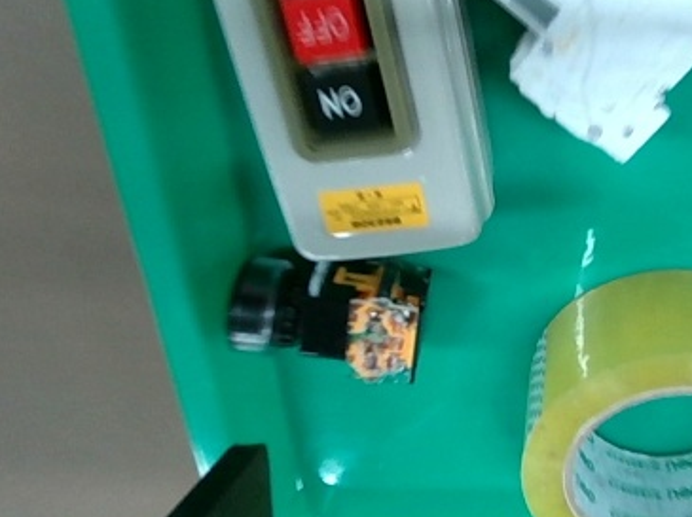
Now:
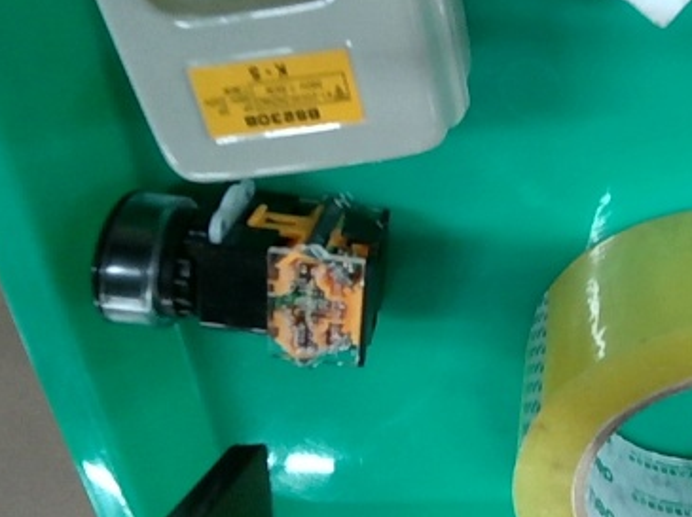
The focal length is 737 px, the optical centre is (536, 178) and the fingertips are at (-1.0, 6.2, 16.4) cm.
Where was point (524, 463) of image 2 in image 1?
[529, 453]
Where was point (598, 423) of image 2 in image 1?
[582, 424]
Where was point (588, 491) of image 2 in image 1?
[575, 475]
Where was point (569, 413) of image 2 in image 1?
[561, 417]
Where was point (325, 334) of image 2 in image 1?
[387, 360]
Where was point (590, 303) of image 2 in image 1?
[577, 339]
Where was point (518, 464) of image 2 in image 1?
[525, 454]
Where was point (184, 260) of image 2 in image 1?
[290, 307]
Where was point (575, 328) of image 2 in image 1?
[566, 356]
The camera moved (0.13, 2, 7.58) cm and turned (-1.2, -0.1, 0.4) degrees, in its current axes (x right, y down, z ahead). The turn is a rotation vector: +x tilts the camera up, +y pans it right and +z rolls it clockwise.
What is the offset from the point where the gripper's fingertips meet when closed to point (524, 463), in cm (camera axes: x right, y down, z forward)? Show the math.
Match in image 1: (529, 453)
Lens distortion: small
With the camera's turn undone = (529, 453) rotated by (1.2, 0.1, -0.4) degrees = (532, 436)
Shift in y = 436 − 463 = -27 px
Pixels from centre = 436 − 178 = 258 px
Depth = (focal length × move down − pixels from centre × move ahead) ÷ shift = (737 × 2 − 258 × 7.58) ÷ (-27) = (1474 − 1955.64) ÷ (-27) = -481.64 ÷ (-27) = 17.8 cm
Right of the camera = (x − centre x) × depth ÷ focal length = (524 − 536) × 17.8 ÷ 737 = -0.3 cm
Down from the camera = (y − centre y) × depth ÷ focal length = (463 − 178) × 17.8 ÷ 737 = 6.9 cm
From the fingertips = (right, down, depth) − fingertips = (-0.3, 6.9, 17.8) − (-1.0, 6.2, 16.4) = (0.7, 0.7, 1.4) cm
Would the fingertips close on that exact spot? no
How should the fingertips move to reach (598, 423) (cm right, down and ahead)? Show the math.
Match in image 1: (582, 424)
Lens distortion: small
With the camera's turn undone = (582, 424) rotated by (1.2, 0.1, -0.4) degrees = (585, 407)
Shift in y = 407 − 423 = -16 px
Pixels from centre = 407 − 178 = 229 px
Depth = (focal length × move down − pixels from centre × move ahead) ÷ shift = (737 × 2 − 229 × 7.58) ÷ (-16) = (1474 − 1735.82) ÷ (-16) = -261.82 ÷ (-16) = 16.4 cm
Right of the camera = (x − centre x) × depth ÷ focal length = (598 − 536) × 16.4 ÷ 737 = 1.4 cm
Down from the camera = (y − centre y) × depth ÷ focal length = (423 − 178) × 16.4 ÷ 737 = 5.5 cm
From the fingertips = (right, down, depth) − fingertips = (1.4, 5.5, 16.4) − (-1.0, 6.2, 16.4) = (2.4, -0.7, 0.0) cm
Would the fingertips close on that exact spot? maybe
